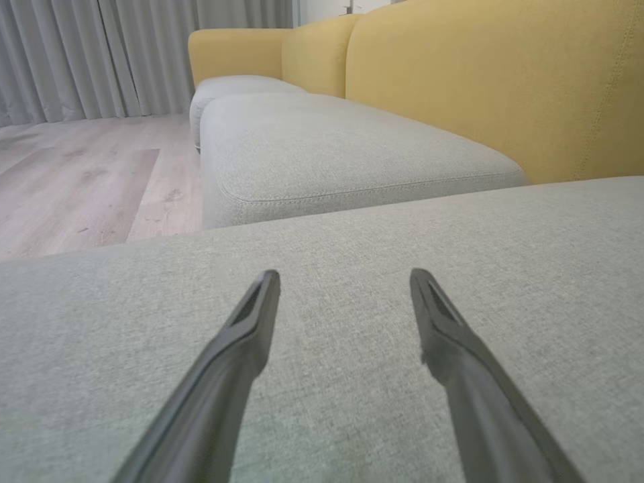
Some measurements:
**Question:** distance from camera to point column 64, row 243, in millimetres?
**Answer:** Around 1026 millimetres

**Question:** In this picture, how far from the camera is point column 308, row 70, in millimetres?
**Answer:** Around 1847 millimetres

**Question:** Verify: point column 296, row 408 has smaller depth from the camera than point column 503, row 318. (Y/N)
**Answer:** Y

